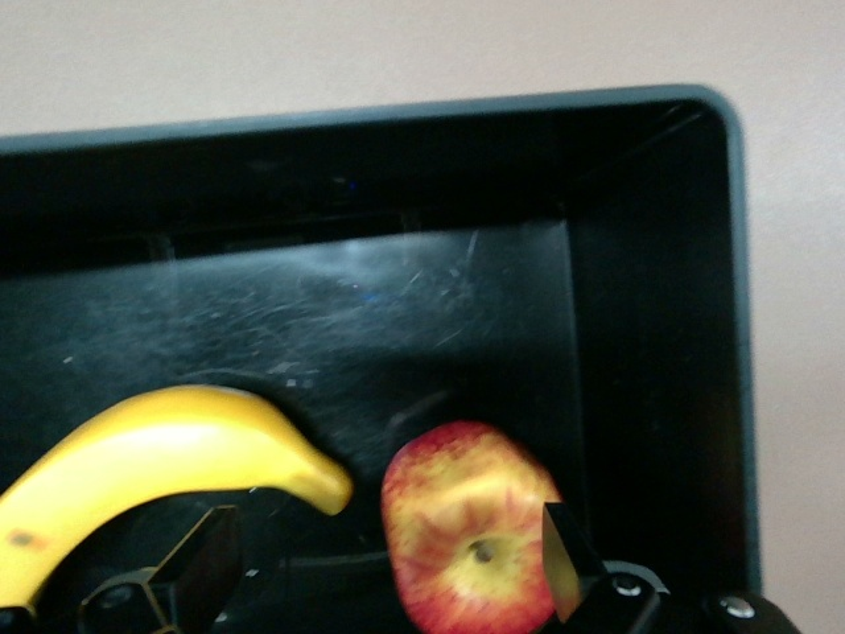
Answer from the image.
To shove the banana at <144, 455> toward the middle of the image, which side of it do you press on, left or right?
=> left
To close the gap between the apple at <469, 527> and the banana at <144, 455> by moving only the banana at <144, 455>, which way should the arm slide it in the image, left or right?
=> right
